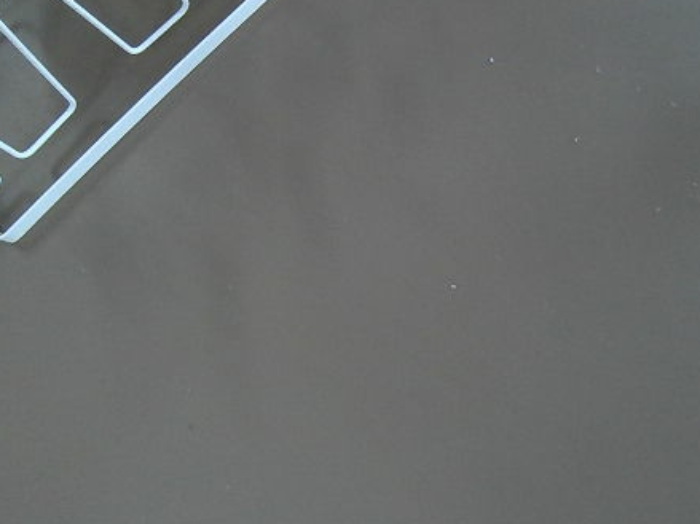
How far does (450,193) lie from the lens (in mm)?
419

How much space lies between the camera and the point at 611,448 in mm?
392

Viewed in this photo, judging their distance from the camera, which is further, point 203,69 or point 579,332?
point 203,69

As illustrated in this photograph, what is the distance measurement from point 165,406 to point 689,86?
0.347 meters

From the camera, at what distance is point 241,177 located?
43.2 centimetres

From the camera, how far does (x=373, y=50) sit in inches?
17.10

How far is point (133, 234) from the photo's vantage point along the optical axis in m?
0.434

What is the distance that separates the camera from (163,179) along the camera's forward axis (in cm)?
43.7

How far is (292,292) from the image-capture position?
42.1cm

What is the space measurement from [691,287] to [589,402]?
8.5 cm

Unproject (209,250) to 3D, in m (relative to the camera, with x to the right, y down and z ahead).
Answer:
(-0.080, -0.006, 0.429)

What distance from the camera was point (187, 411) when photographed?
0.418 metres

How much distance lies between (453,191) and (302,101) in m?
0.103

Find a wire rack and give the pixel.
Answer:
(56,67)

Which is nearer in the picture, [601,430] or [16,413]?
[601,430]

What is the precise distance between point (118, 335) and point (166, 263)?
0.159 feet

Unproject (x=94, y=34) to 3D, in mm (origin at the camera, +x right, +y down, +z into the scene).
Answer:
(-151, -135, 451)

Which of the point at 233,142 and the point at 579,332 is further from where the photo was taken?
the point at 233,142
